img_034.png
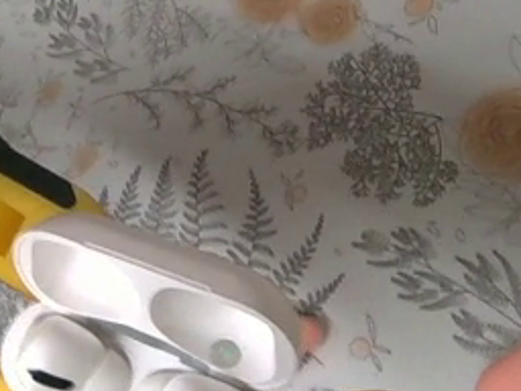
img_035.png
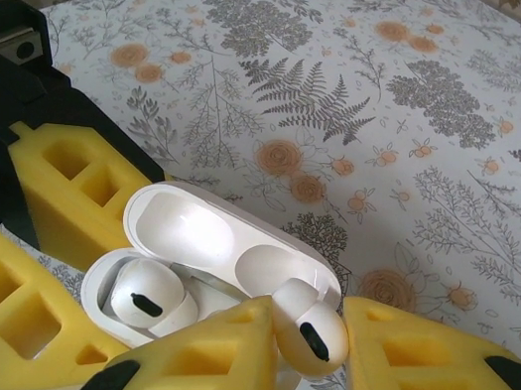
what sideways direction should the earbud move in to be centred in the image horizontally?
Right.
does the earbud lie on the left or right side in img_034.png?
Left.
